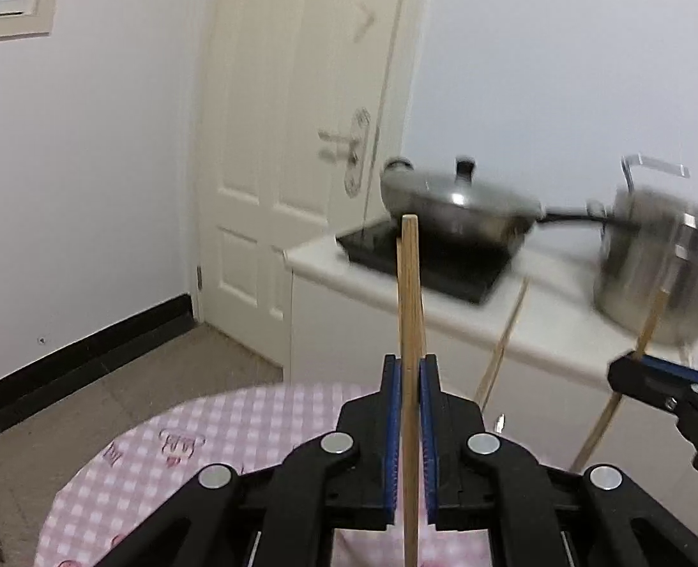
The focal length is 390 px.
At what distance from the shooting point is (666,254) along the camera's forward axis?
0.47 m

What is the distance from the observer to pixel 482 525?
0.212ft

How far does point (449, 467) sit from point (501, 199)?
74.5 cm

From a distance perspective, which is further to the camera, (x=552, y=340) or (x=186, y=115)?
(x=186, y=115)

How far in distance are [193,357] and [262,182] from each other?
798mm

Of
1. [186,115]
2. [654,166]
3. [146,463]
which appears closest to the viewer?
[146,463]

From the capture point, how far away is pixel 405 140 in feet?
3.33

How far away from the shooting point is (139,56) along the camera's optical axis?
3.834 feet

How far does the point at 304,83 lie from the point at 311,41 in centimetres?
13.9

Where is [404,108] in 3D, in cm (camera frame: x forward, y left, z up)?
(98.2, -13.9, 47.1)

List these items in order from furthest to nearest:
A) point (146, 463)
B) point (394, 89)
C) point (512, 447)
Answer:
1. point (394, 89)
2. point (146, 463)
3. point (512, 447)

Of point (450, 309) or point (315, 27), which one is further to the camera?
point (315, 27)

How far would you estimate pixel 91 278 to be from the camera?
53.49 inches

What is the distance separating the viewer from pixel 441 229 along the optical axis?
648 mm

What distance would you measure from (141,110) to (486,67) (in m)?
1.25

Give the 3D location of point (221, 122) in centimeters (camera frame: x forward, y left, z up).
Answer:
(138.5, 51.1, 60.9)

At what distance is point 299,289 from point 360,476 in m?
0.63

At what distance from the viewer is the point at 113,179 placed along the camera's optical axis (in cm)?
130.7

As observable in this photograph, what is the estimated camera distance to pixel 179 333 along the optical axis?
1725mm

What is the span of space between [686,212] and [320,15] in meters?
1.12

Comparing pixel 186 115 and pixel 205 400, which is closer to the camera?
pixel 205 400

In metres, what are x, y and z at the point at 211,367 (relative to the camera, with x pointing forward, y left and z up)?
(1.550, 0.576, -0.346)

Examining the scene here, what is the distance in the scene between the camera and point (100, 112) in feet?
3.76
